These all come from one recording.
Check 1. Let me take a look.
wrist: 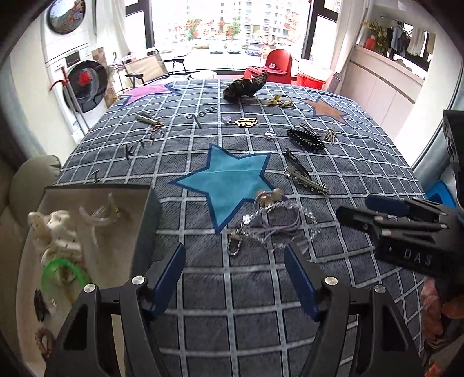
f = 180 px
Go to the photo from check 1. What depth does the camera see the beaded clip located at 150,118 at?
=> Approximately 11.4 inches
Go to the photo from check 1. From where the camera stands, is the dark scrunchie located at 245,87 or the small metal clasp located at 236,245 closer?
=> The small metal clasp
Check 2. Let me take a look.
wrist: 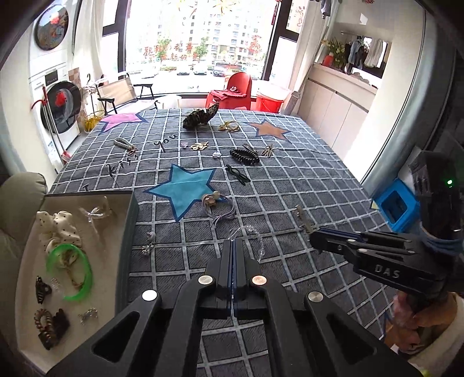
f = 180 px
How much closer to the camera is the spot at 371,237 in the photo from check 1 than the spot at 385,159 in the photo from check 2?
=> 26.4 inches
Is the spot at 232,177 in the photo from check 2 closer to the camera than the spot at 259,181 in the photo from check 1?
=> No
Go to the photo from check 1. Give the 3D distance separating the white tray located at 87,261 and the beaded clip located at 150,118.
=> Approximately 10.5 inches
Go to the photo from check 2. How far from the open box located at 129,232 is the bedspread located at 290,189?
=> Approximately 11.3 inches
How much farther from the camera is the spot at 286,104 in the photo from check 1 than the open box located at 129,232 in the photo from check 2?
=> 6.0 inches
